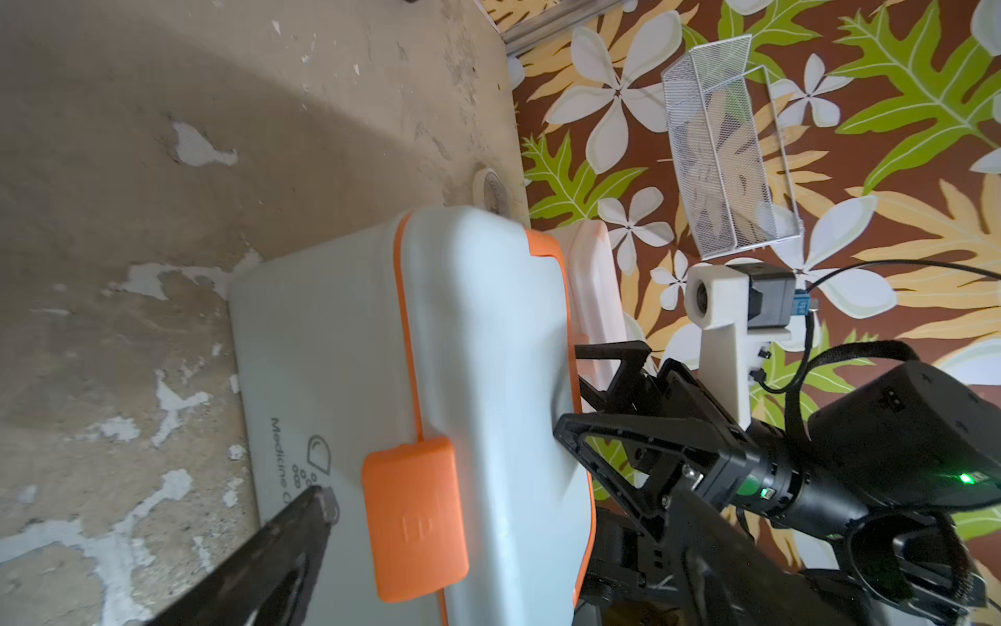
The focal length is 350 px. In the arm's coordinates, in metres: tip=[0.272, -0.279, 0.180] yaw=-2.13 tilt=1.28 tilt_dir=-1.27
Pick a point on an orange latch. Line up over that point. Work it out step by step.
Orange latch: pixel (414, 520)
Spot straight below the gripper: (162, 482)
Gap right in the image ≈ 0.014 m
Gap up in the image ≈ -0.008 m
Image right, in the arm's axes = (cos(yaw), sin(yaw)) = (cos(-2.13), sin(-2.13)) = (-0.531, -0.848)
Image up, in the arm's axes = (-sin(yaw), cos(yaw)) = (0.848, -0.531)
Move = gap right × image right + gap up × image up = 0.014 × (-0.531, -0.848) + (-0.008) × (0.848, -0.531) = (-0.014, -0.008) m
New position = tip + move = (0.272, -0.279) + (-0.014, -0.008) = (0.258, -0.287) m
Length of the move = √((-0.014)² + (-0.008)²) = 0.016 m
Already lined up (within 0.02 m)? 0.016 < 0.02, so yes
